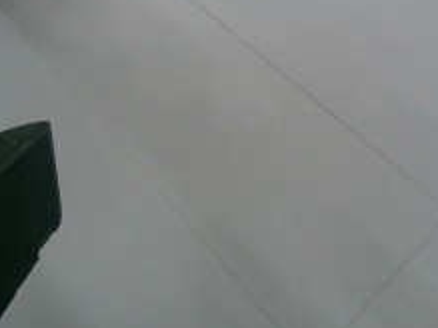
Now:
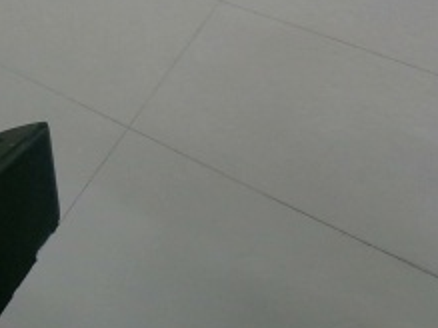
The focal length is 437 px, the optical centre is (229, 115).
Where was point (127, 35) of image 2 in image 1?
[326, 218]
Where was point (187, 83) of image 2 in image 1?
[392, 323]
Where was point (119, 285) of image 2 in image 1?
out of view
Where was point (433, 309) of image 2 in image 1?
out of view
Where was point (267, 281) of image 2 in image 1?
out of view
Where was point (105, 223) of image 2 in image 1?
out of view
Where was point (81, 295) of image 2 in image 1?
out of view
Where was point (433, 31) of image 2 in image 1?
out of view
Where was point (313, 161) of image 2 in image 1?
out of view
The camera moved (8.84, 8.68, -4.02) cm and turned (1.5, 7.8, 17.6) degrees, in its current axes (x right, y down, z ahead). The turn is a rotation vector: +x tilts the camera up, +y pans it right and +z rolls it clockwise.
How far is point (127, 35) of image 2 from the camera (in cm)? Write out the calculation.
Same point in image 1: (326, 218)
Lens distortion: small
With the camera's turn undone = (326, 218) rotated by (-1.5, -7.8, -17.6) degrees = (294, 203)
Disparity in y = 203 - 35 = 168 px
Pixels from centre = 203 - 115 = 88 px
Depth = (focal length * move down - pixels from centre * move ahead) / disparity = (437 * 8.68 - 88 * (-4.02)) / 168 = (3793.16 - (-353.76)) / 168 = 4146.92 / 168 = 24.7 cm
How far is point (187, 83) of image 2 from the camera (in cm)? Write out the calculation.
Same point in image 1: (392, 323)
Lens distortion: small
With the camera's turn undone = (392, 323) rotated by (-1.5, -7.8, -17.6) degrees = (383, 278)
Disparity in x = 383 - 187 = 196 px
Pixels from centre = 383 - 229 = 154 px
Depth = (focal length * move right - pixels from centre * move ahead) / disparity = (437 * 8.84 - 154 * (-4.02)) / 196 = (3863.08 - (-619.08)) / 196 = 4482.16 / 196 = 22.9 cm
